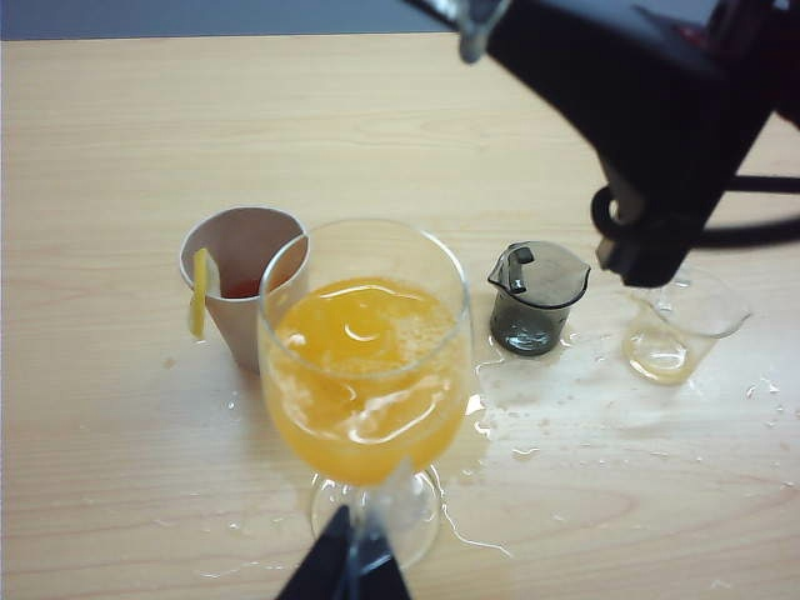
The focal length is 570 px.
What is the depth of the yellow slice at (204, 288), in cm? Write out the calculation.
Real size ≈ 4.7 cm
Opposite edges: (201, 339), (207, 252)
Size in pixels = √((207 − 201)² + (339 − 252)²) = 87 px
Depth = focal length × real size / size in pixels = 570 × 4.7 / 87 = 30.8 cm
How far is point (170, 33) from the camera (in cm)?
66.5
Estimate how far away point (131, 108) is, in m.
0.569
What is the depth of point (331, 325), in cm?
20.4
